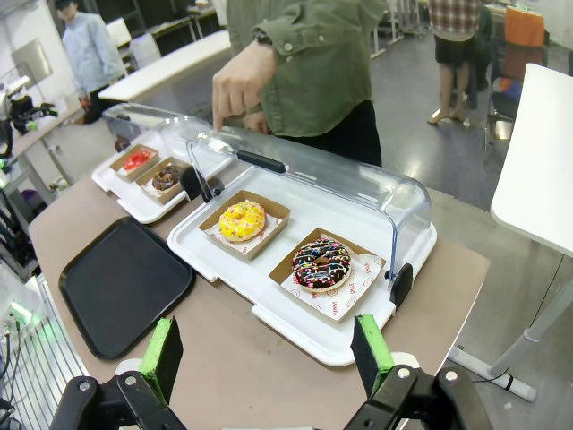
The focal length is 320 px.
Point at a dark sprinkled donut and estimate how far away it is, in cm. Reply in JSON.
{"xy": [320, 264], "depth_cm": 50.8}
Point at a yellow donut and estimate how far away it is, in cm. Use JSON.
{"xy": [242, 221], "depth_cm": 60.4}
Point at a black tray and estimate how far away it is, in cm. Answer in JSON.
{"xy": [126, 279], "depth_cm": 61.4}
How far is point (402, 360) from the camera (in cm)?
10.1
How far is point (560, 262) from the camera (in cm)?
117.9
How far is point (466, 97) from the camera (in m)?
2.169
